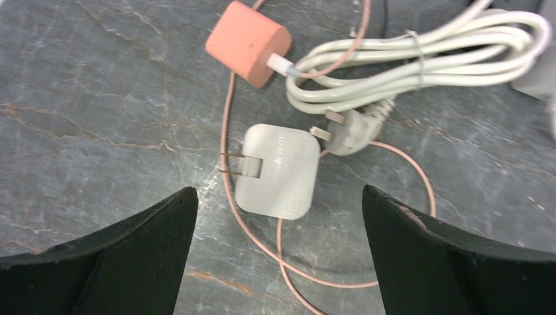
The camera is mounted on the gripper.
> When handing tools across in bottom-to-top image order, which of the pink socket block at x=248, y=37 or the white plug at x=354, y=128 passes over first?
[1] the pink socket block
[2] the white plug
[2] the white plug
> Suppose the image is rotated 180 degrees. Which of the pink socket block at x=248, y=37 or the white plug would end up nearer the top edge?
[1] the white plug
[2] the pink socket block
[1] the white plug
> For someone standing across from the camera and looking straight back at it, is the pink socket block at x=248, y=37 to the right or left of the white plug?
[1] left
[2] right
[2] right
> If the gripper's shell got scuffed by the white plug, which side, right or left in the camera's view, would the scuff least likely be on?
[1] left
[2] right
[1] left
